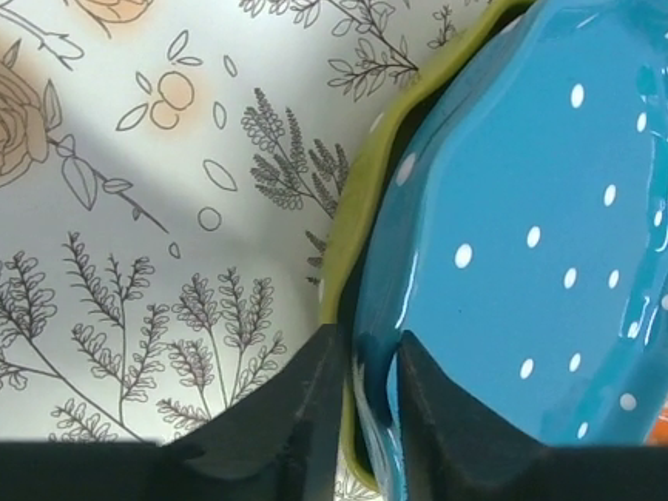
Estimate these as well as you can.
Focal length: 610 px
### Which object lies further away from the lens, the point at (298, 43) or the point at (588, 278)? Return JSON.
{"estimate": "point at (588, 278)"}

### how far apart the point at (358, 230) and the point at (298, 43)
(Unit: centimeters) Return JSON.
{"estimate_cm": 5.2}

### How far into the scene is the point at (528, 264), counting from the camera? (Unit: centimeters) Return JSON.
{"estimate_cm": 18.9}

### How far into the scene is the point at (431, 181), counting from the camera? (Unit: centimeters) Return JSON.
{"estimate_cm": 13.2}

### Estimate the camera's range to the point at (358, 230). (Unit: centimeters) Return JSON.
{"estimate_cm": 15.2}

